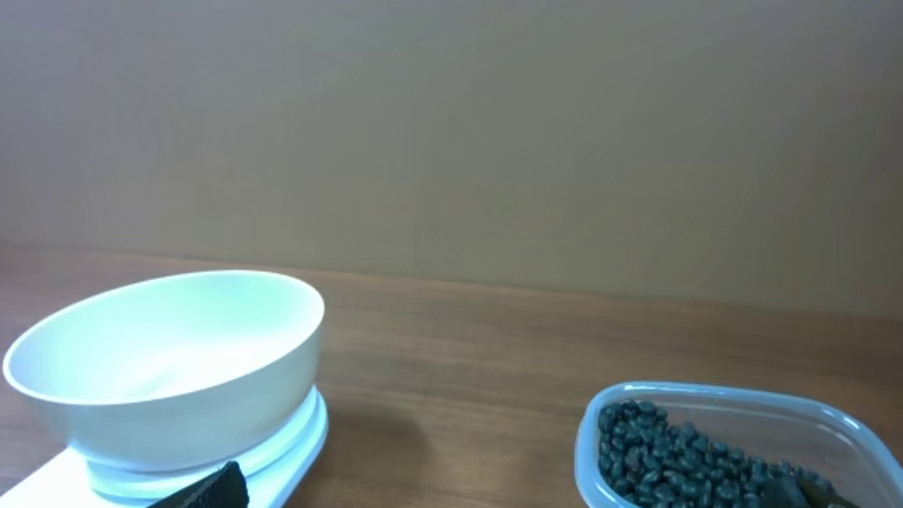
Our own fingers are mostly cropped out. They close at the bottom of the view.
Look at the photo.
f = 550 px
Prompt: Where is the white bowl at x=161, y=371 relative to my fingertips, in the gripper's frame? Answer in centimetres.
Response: Left by 24.9 centimeters, down by 13.2 centimeters, forward by 25.1 centimeters.

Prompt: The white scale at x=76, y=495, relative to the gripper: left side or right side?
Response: Left.

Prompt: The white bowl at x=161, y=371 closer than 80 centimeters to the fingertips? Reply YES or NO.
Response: YES.

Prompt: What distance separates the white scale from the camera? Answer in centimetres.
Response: 30.6 centimeters.

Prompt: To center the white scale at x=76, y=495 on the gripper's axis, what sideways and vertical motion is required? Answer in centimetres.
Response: Left by 24.9 centimeters, down by 15.7 centimeters.

